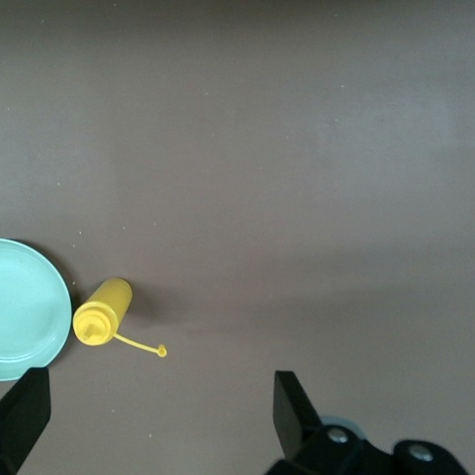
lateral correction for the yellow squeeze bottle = left by 8.1 cm
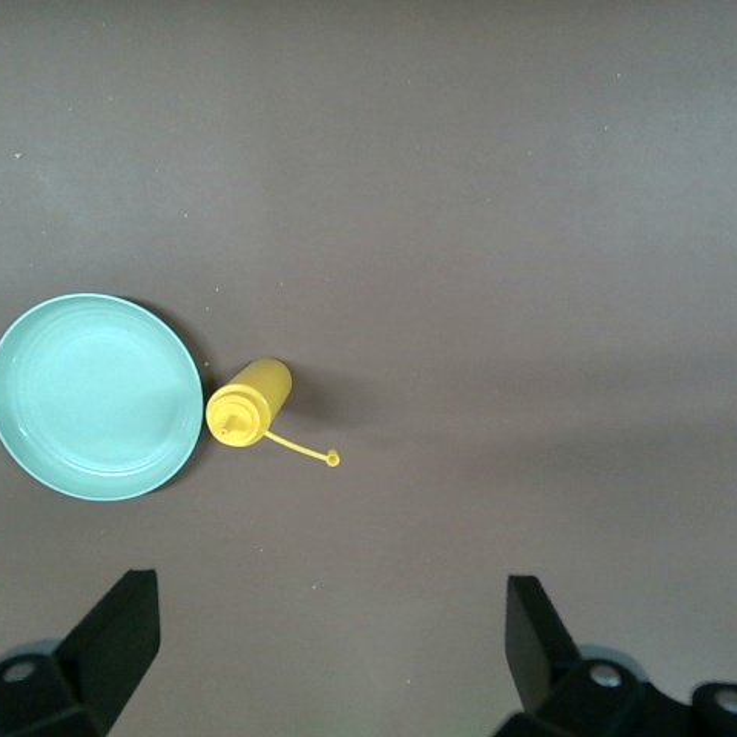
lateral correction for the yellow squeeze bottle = left by 8.3 cm
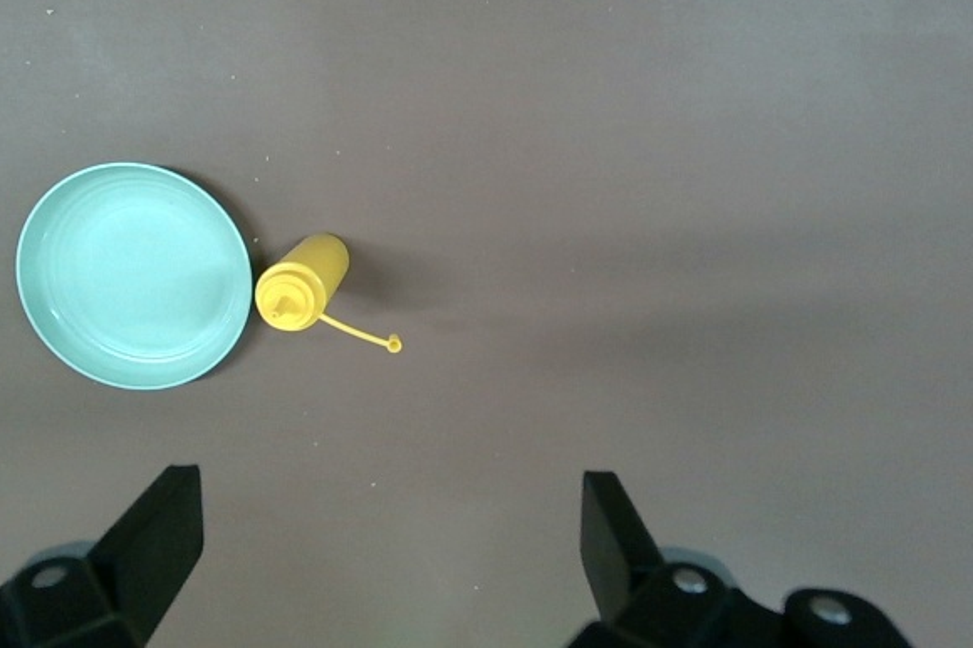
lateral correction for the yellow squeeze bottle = left by 8.1 cm
